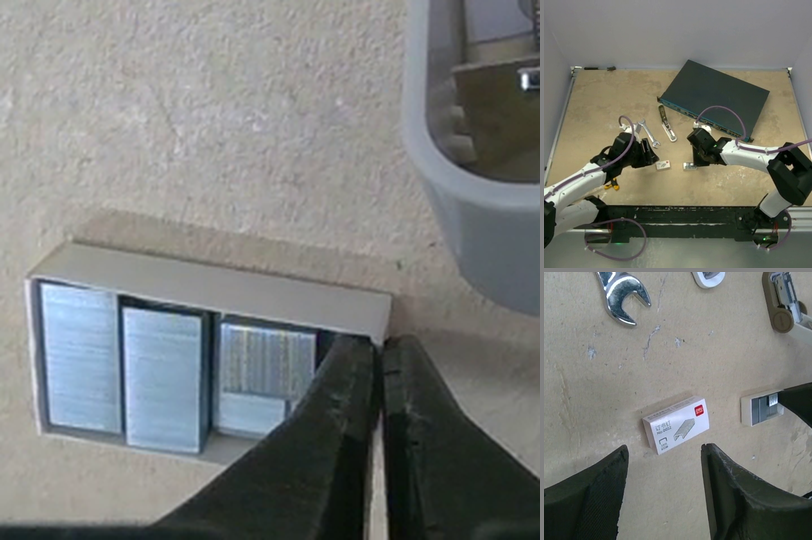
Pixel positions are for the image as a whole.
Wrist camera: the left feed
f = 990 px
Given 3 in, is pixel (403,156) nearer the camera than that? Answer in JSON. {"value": false}
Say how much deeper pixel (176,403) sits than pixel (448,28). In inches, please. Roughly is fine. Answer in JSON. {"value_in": 3}
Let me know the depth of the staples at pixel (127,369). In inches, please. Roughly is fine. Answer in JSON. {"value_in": 6}
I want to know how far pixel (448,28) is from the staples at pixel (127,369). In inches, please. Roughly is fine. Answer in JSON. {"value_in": 4}
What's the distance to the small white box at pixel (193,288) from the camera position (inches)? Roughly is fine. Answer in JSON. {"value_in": 6}
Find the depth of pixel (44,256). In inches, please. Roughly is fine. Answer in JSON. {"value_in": 7}
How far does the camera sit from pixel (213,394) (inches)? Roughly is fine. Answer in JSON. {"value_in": 6}
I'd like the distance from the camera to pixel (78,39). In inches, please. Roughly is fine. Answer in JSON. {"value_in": 6}
